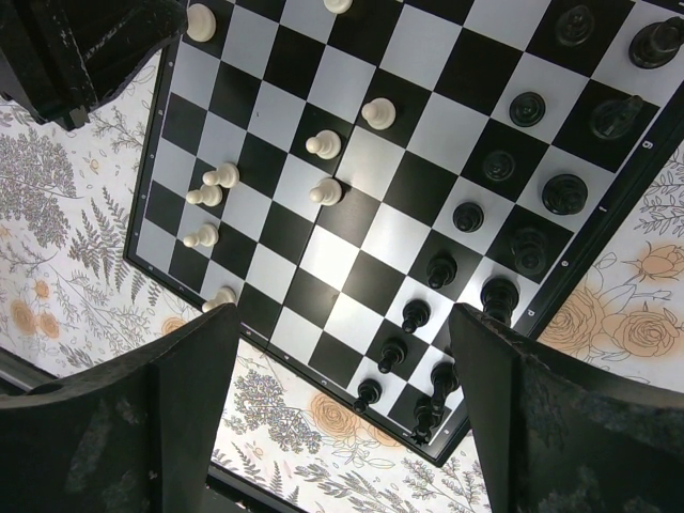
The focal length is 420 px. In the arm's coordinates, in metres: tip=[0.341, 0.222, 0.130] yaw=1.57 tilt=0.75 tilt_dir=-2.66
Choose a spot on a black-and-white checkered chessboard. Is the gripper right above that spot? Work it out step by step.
Black-and-white checkered chessboard: at (324, 278)
Where the gripper would land: (413, 258)
Gap right in the image: about -0.057 m
Gap up in the image: about -0.018 m
Image right, in the arm's axes = (cos(yaw), sin(yaw)) = (cos(1.57), sin(1.57)) = (0.001, 1.000)
Image up, in the arm's axes = (-sin(yaw), cos(yaw)) = (-1.000, 0.001)
Move = gap right * image right + gap up * image up = -0.057 * (0.001, 1.000) + (-0.018) * (-1.000, 0.001) = (0.018, -0.057) m
Goal = tip + move = (0.341, 0.222) + (0.018, -0.057) = (0.359, 0.165) m
Length of the move = sqrt(0.018^2 + (-0.057)^2) = 0.060 m
Lined up (within 0.02 m)? 0.060 >= 0.02, so no
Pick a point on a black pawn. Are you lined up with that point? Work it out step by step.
Black pawn: at (369, 390)
Where the gripper would land: (413, 258)
Gap right in the image: about -0.026 m
Gap up in the image: about -0.089 m
Image right, in the arm's axes = (cos(yaw), sin(yaw)) = (cos(1.57), sin(1.57)) = (0.001, 1.000)
Image up, in the arm's axes = (-sin(yaw), cos(yaw)) = (-1.000, 0.001)
Move = gap right * image right + gap up * image up = -0.026 * (0.001, 1.000) + (-0.089) * (-1.000, 0.001) = (0.089, -0.026) m
Goal = tip + move = (0.341, 0.222) + (0.089, -0.026) = (0.430, 0.196) m
Length of the move = sqrt(0.089^2 + (-0.026)^2) = 0.093 m
Lined up (within 0.02 m)? 0.093 >= 0.02, so no
